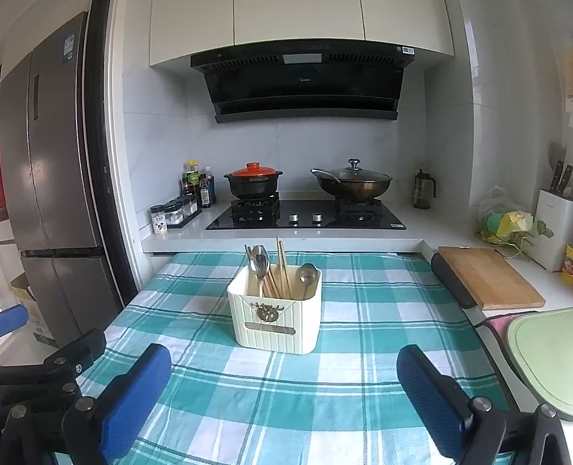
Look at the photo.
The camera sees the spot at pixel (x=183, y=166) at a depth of 52.8 in.
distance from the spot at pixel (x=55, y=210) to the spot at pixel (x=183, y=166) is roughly 27.6 in
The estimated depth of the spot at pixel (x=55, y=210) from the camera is 35.4 in.
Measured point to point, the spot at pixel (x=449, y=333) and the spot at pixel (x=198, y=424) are 20.8 in apart.
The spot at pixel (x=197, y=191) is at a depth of 52.8 in.
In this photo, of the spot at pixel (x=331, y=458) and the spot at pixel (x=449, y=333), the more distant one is the spot at pixel (x=449, y=333).
